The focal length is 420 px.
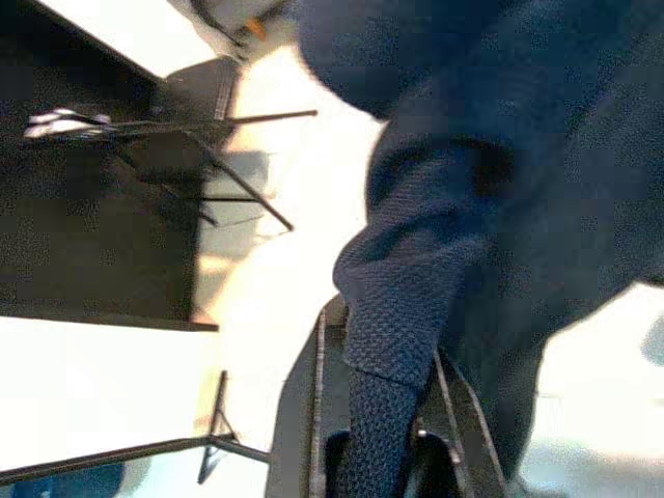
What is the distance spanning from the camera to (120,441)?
1.00 metres

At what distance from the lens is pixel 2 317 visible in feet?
2.87

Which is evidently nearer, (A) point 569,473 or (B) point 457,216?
(B) point 457,216

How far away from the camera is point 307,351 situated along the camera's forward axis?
79 millimetres

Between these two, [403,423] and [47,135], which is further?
[47,135]

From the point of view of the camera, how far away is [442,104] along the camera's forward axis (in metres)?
0.07

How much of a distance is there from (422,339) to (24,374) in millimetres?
1093

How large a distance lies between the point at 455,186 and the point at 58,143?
1.06 m

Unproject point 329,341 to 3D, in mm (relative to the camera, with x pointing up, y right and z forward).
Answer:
(-17, 0, 77)

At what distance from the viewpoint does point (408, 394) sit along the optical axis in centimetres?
6.7

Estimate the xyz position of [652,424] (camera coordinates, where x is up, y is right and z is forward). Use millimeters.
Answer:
(-316, 576, 734)

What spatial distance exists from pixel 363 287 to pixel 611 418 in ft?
3.01

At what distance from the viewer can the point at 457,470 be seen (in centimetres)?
6.0

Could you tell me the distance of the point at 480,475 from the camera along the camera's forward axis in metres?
0.06

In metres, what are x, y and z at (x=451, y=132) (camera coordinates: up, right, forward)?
(0.020, 0.021, 0.072)

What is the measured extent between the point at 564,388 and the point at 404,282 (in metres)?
0.91

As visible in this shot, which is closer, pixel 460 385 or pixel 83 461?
pixel 460 385

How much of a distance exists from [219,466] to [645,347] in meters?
1.06

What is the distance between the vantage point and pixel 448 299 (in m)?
0.07

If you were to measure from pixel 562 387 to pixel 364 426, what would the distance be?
2.995 feet

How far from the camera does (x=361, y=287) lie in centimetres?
7.5
